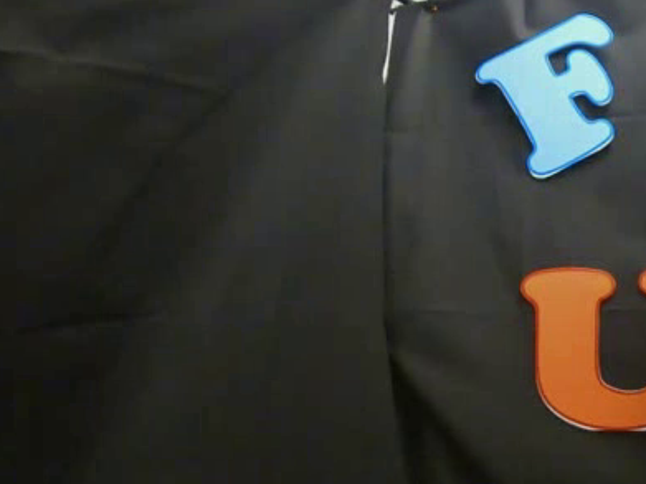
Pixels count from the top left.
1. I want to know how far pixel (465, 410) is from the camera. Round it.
0.83 meters or so.
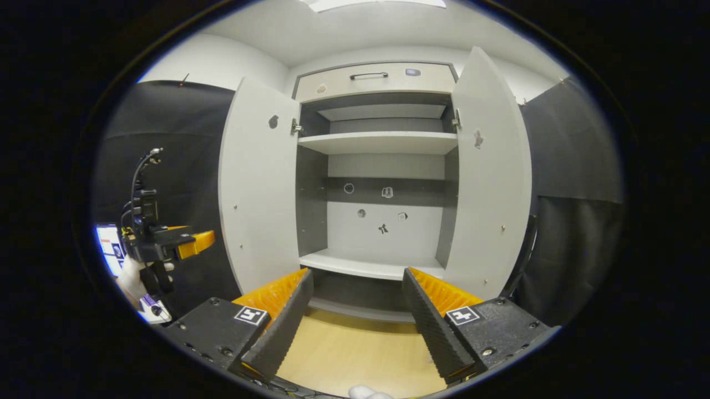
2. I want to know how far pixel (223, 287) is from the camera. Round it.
0.83 meters or so.
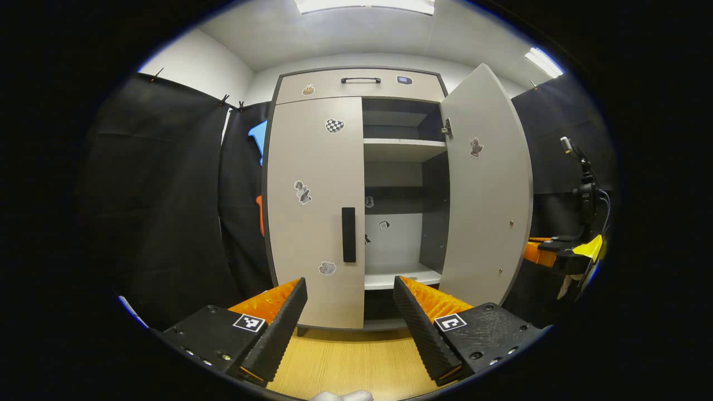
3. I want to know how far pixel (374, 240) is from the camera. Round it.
0.71 meters or so.
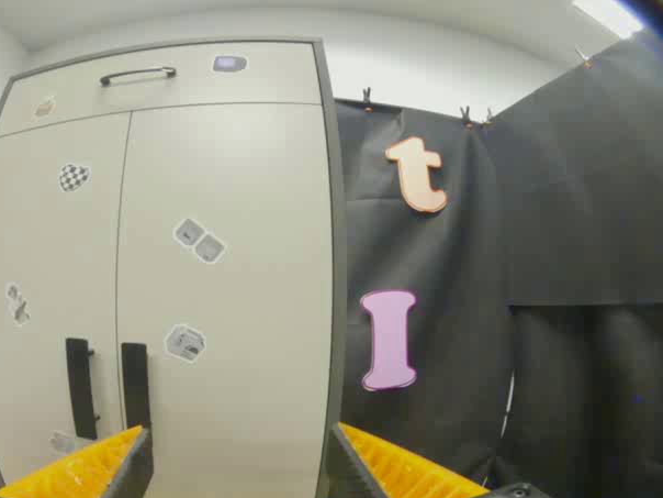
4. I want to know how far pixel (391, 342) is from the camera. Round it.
0.97 meters or so.
